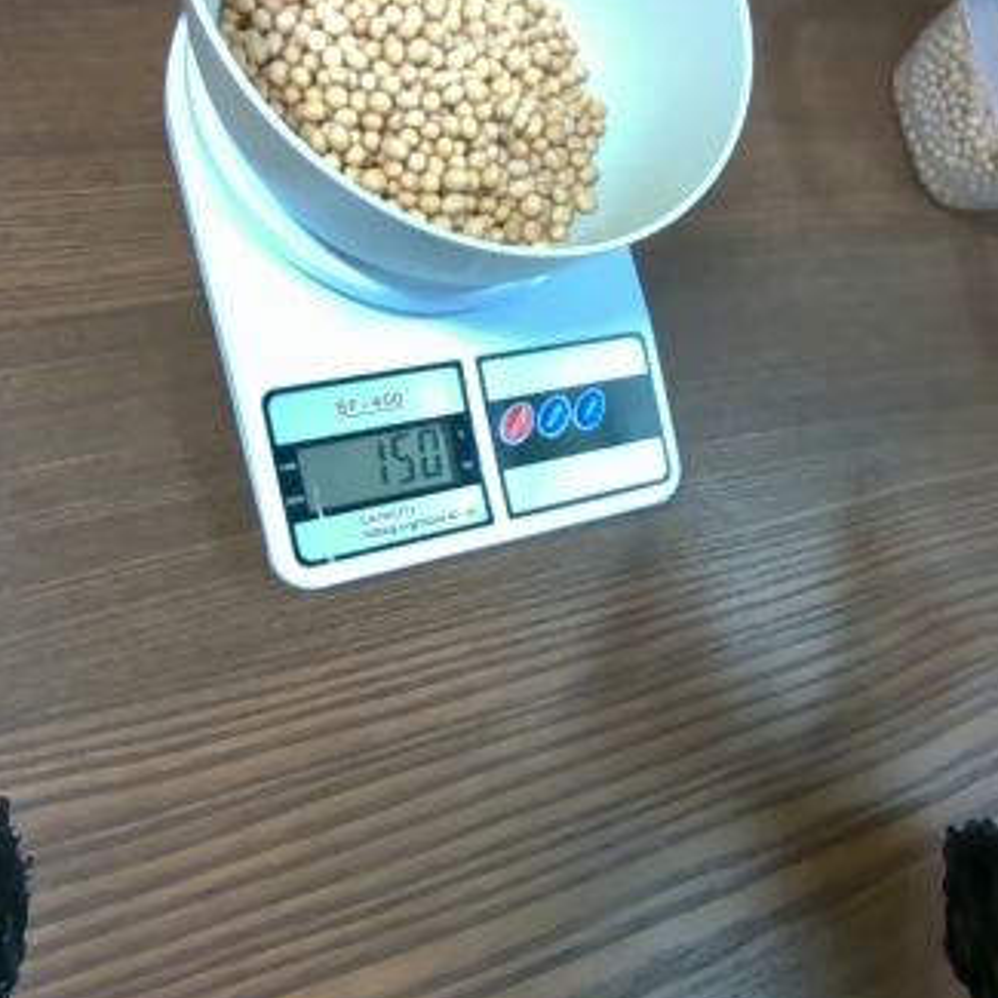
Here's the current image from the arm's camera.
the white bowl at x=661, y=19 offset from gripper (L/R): Right 0.05 m
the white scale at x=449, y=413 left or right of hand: Left
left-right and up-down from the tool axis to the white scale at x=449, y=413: Left 0.02 m, down 0.04 m
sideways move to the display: Left 0.04 m
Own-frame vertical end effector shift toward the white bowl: Up
